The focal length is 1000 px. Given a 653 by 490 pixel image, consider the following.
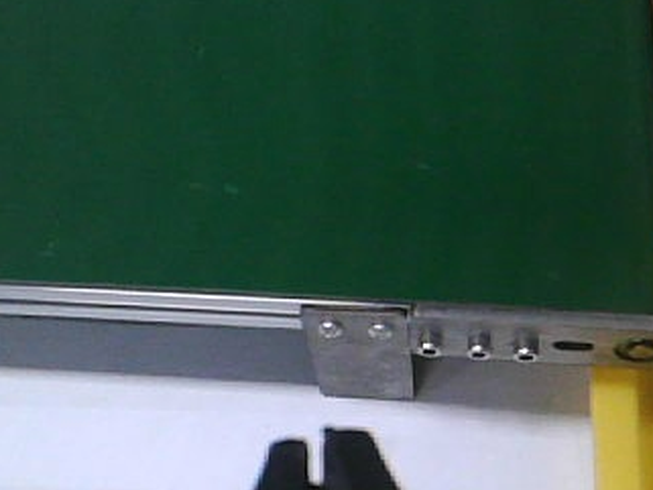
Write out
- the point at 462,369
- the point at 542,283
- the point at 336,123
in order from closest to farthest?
the point at 542,283, the point at 336,123, the point at 462,369

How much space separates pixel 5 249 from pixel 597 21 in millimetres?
212

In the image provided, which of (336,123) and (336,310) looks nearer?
(336,310)

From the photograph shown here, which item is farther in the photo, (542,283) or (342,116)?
(342,116)

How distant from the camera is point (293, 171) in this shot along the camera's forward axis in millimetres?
326

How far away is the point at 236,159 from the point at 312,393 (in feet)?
0.31

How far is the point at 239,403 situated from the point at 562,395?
0.380 feet

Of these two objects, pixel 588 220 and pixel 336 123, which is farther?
pixel 336 123

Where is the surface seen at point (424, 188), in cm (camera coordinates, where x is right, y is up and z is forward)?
(3.1, 1.8, 31.9)

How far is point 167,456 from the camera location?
1.175ft

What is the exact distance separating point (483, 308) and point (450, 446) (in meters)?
0.07

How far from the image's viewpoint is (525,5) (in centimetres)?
35.2

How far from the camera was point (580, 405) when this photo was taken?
35.4cm

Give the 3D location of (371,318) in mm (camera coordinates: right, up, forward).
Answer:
(14, -22, 303)

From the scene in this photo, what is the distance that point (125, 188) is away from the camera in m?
0.33

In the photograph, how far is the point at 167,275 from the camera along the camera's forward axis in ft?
1.02

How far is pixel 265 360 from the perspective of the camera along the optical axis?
371mm

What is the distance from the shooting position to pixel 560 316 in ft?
0.96

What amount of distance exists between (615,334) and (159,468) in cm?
16.6

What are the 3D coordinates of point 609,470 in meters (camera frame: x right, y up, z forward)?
(0.087, -0.070, 0.312)

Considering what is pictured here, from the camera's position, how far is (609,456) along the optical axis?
314 mm

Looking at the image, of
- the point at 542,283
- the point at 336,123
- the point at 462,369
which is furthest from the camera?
the point at 462,369

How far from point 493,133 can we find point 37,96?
0.519ft
